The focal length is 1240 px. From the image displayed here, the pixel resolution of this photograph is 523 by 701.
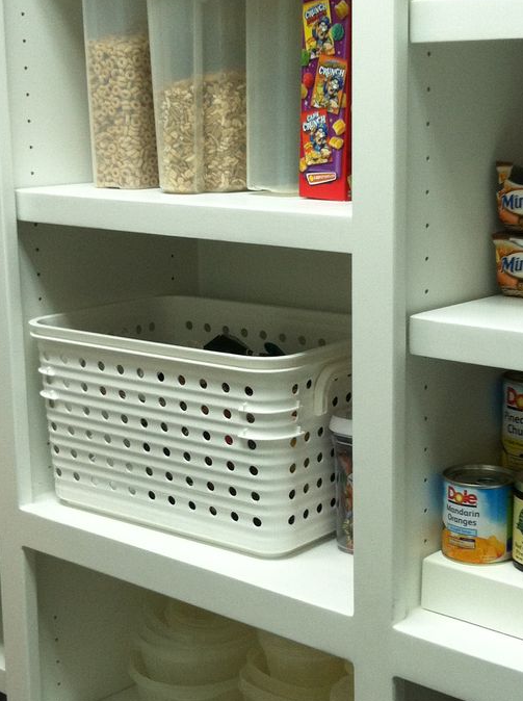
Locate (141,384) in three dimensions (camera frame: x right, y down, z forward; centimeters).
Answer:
(-14, 4, 147)

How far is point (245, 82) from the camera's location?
56.7 inches

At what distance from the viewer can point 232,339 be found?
163 cm

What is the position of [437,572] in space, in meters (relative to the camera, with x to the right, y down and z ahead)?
(0.18, 0.22, 1.25)

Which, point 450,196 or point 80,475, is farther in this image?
point 80,475

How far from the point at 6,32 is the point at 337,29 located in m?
0.48

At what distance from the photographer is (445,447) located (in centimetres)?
128

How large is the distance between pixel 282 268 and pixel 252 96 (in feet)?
1.29

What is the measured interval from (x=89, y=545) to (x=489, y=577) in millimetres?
546

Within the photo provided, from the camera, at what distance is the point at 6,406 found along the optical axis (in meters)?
1.62

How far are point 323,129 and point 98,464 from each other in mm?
525

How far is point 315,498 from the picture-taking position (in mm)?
1433

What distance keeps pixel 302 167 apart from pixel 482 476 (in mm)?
388

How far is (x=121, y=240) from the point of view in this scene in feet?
5.64

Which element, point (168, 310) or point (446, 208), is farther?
point (168, 310)

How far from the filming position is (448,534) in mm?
1255

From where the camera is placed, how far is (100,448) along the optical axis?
155cm

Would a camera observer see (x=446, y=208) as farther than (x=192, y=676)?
No

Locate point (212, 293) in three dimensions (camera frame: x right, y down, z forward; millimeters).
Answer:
(-73, -85, 1869)

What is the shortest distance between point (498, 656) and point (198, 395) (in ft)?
1.49

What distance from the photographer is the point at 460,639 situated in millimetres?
1198
